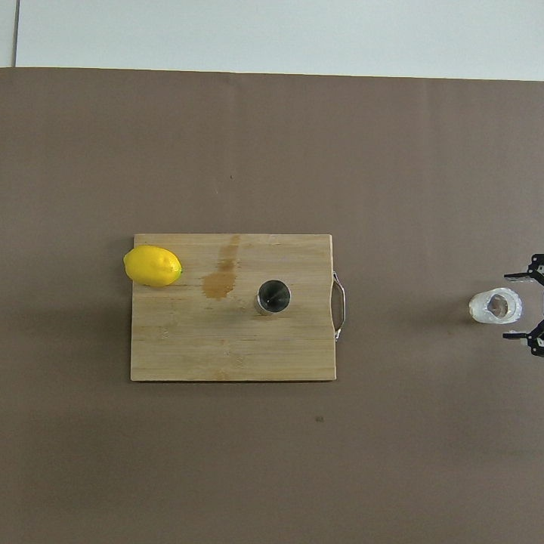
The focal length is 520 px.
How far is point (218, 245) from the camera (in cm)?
87.3
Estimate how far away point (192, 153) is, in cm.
91.4
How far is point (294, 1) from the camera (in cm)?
96.1
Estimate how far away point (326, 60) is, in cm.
94.1
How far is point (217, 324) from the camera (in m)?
0.851
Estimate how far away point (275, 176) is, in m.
0.904
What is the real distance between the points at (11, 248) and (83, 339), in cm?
20.1
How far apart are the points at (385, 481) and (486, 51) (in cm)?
78.2
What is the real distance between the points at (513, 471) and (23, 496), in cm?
79.2
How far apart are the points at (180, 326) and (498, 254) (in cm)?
55.7
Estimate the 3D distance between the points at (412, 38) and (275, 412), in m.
0.717
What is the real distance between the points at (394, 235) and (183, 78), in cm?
46.5
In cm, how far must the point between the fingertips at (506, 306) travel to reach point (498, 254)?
11.5
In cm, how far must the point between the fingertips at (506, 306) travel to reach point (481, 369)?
11.7
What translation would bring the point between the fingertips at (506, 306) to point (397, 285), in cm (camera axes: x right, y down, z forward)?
-15.0, -3.2, 6.8
